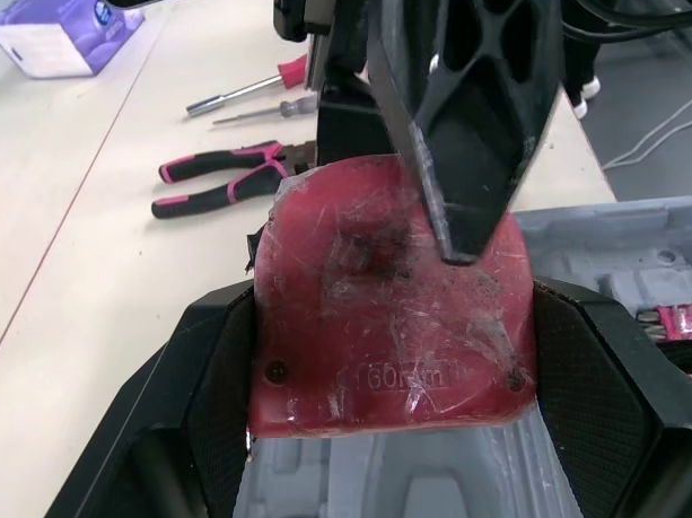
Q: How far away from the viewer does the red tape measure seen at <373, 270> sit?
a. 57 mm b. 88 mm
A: b
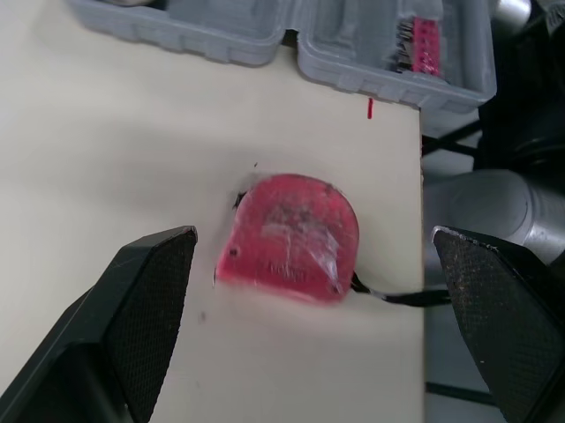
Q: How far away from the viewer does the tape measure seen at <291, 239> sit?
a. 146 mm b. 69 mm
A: a
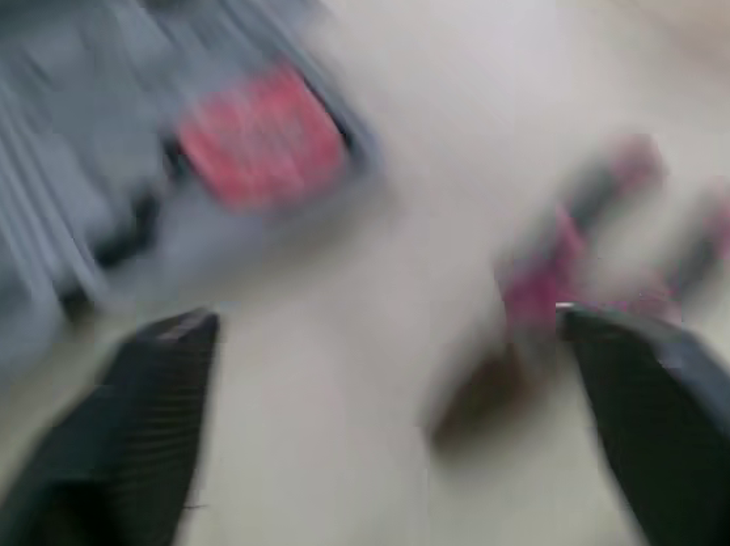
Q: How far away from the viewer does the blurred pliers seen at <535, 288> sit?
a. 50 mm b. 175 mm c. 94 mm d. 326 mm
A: b
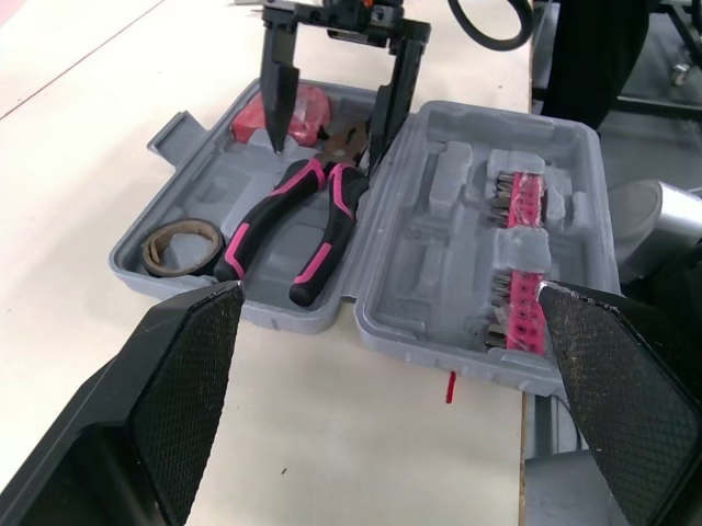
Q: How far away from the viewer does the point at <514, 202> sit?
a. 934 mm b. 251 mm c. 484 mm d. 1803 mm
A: b
